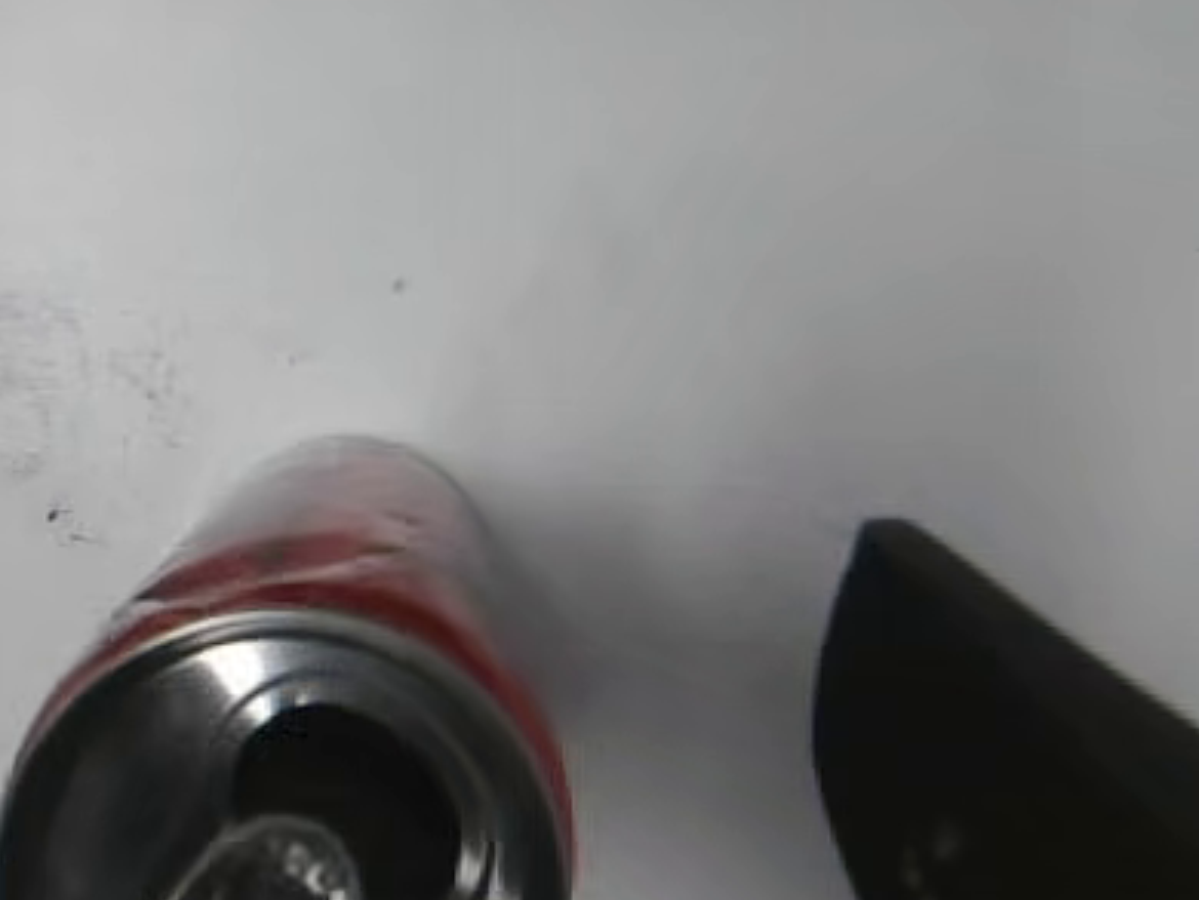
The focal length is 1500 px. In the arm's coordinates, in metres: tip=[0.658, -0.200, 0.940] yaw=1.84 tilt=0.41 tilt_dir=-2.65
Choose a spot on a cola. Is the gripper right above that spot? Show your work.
Cola: pixel (278, 824)
Going straight down, the gripper lands at: (412, 614)
Gap right in the picture: about -0.012 m
Gap up in the picture: about -0.017 m
Picture right, in the arm's axes = (cos(yaw), sin(yaw)) = (cos(1.84), sin(1.84)) = (-0.266, 0.964)
Picture up, in the arm's axes = (-sin(yaw), cos(yaw)) = (-0.964, -0.266)
Move = gap right * picture right + gap up * picture up = -0.012 * (-0.266, 0.964) + (-0.017) * (-0.964, -0.266) = (0.020, -0.007) m
Goal = tip + move = (0.658, -0.200) + (0.020, -0.007) = (0.678, -0.207) m
Length of the move = sqrt(0.020^2 + (-0.007)^2) = 0.021 m
Lined up (within 0.02 m)? 0.021 >= 0.02, so no
